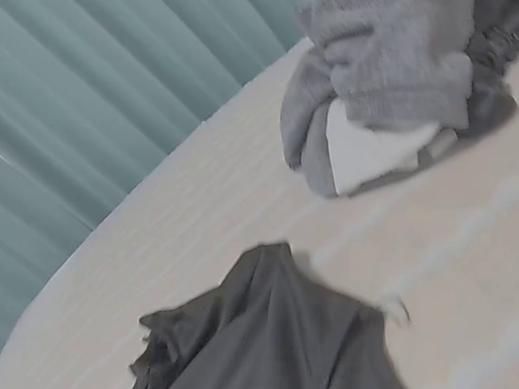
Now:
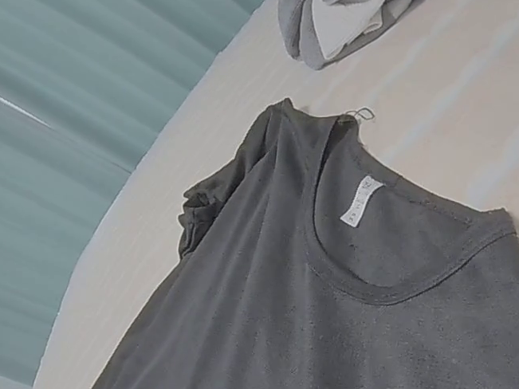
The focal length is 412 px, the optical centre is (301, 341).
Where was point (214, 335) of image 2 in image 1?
out of view
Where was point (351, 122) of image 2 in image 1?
[375, 317]
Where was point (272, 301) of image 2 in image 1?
out of view
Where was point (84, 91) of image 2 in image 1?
[57, 135]
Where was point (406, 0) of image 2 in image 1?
[451, 139]
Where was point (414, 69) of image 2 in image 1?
[468, 257]
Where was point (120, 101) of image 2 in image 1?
[93, 152]
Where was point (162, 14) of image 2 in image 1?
[151, 69]
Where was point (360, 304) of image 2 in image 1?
out of view
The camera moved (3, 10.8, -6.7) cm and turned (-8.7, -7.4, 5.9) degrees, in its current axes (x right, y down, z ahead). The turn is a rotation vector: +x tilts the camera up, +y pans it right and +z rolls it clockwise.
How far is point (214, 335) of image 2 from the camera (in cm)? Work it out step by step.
In image 1: out of view, so can't triangulate
Depth ≈ 31.1 cm
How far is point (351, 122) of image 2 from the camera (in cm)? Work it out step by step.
In image 1: (375, 317)
Lens distortion: too large to triangulate
Depth ≈ 28.3 cm
